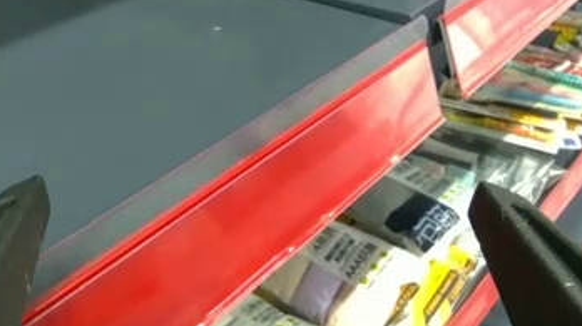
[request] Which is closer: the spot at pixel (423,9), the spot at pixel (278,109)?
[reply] The spot at pixel (278,109).
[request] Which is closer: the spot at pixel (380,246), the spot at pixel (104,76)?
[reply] The spot at pixel (104,76).
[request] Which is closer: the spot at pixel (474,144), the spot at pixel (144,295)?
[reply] The spot at pixel (144,295).
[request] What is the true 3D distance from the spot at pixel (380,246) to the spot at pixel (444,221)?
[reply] 7.9 cm.
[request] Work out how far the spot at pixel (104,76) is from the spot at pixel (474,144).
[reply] 72.3 cm.
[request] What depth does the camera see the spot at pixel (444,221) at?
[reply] 66.0 cm.
